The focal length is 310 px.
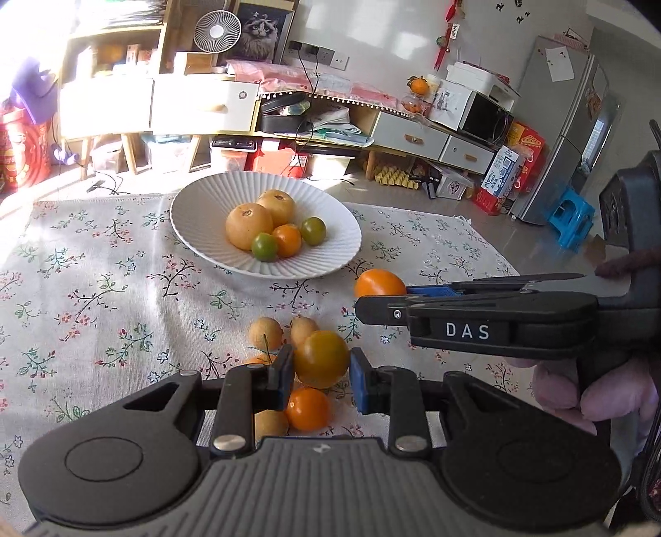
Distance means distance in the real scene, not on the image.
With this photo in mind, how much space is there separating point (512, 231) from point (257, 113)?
1641 millimetres

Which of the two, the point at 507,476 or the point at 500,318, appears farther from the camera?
the point at 500,318

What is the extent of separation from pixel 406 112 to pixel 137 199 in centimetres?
129.3

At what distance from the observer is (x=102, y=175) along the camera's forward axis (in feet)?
3.040

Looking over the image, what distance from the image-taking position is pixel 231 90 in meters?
0.901

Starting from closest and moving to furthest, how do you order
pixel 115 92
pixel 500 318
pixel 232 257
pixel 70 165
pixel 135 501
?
pixel 135 501 < pixel 500 318 < pixel 232 257 < pixel 115 92 < pixel 70 165

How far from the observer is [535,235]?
184.0 centimetres

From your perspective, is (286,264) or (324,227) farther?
(324,227)

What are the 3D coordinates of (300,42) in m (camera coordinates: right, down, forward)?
(-0.089, -1.054, 1.048)

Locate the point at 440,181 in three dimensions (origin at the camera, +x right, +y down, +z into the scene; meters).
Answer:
(0.675, -0.573, 1.581)

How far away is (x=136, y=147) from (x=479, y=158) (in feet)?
5.915

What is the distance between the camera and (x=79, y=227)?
268 mm

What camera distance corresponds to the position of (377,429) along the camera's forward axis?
0.688 feet

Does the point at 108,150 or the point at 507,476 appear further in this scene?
the point at 108,150

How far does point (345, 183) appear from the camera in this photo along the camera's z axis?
1370 mm

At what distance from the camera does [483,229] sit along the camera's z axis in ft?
5.011

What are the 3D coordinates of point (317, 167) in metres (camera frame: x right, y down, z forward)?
(-0.015, -0.514, 1.311)

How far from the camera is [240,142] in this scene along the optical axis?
1.089 meters

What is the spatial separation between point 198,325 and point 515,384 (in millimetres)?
325

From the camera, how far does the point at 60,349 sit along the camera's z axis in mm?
170

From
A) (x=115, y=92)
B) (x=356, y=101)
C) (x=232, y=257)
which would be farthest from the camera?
(x=356, y=101)

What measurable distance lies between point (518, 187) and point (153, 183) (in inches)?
79.97

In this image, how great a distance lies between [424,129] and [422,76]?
14.85 inches
